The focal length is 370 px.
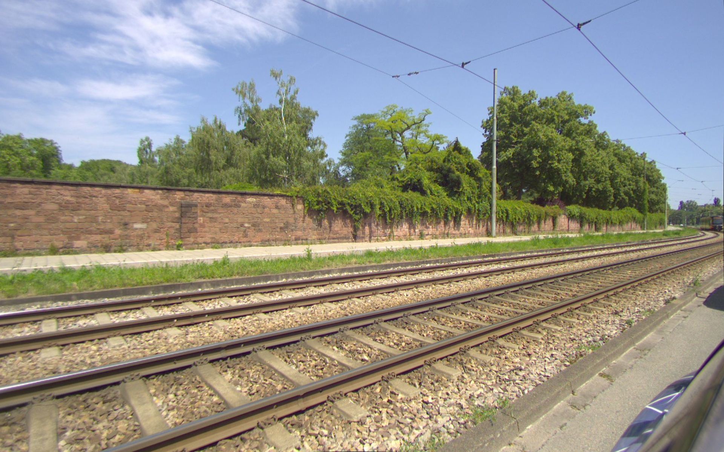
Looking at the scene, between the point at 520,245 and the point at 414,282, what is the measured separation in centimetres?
1058

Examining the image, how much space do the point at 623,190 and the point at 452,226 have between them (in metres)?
56.4

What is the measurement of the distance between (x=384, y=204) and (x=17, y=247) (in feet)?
45.5

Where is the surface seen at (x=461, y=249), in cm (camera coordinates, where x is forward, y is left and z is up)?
(1471, -410, -107)

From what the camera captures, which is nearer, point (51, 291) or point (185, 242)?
point (51, 291)

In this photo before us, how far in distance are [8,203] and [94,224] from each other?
6.52 ft

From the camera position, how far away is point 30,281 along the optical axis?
6.58 m

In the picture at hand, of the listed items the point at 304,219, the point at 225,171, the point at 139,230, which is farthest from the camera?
the point at 225,171

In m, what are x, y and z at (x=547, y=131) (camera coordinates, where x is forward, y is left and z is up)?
(39.15, -19.91, 9.07)

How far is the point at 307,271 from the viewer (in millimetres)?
9354

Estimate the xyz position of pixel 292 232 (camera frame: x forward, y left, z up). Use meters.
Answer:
(15.84, 2.72, -0.46)

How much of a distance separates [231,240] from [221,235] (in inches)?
16.3

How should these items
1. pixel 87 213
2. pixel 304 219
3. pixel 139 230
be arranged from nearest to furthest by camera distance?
1. pixel 87 213
2. pixel 139 230
3. pixel 304 219

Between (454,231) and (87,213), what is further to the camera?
(454,231)

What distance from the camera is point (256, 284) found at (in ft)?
27.5

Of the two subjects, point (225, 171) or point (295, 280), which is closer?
point (295, 280)

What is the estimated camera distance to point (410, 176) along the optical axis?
21.8 metres

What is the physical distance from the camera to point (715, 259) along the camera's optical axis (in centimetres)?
1565

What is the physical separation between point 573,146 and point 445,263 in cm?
3447

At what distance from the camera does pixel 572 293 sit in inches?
319

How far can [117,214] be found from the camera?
38.7 ft

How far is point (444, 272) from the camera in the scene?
10898 millimetres

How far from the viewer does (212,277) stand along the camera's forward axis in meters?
8.00
